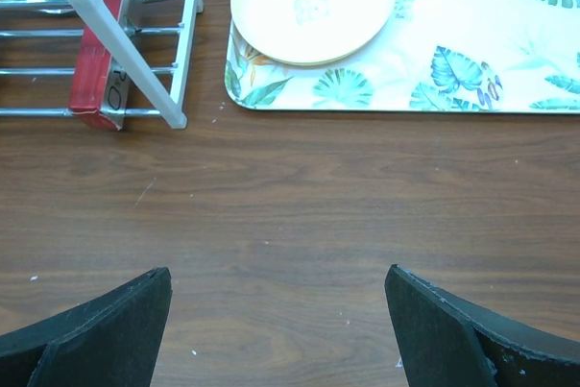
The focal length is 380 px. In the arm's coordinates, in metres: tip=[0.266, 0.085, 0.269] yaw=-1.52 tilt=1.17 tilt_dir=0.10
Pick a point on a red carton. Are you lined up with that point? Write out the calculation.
Red carton: pixel (95, 70)
Spot straight below the gripper: (306, 317)
Offset right in the picture: about -0.219 m
Offset up in the picture: about 0.255 m
Picture right, in the arm's axes = (cos(yaw), sin(yaw)) = (cos(-1.52), sin(-1.52)) = (0.051, -0.999)
Picture up, in the arm's axes = (-sin(yaw), cos(yaw)) = (0.999, 0.051)
Move = offset right * picture right + offset up * picture up = -0.219 * (0.051, -0.999) + 0.255 * (0.999, 0.051) = (0.244, 0.232) m
New position = tip + move = (0.266, 0.085) + (0.244, 0.232) = (0.510, 0.317) m
Length of the move = sqrt(0.244^2 + 0.232^2) = 0.337 m
Lined up (within 0.02 m)? 0.337 >= 0.02, so no
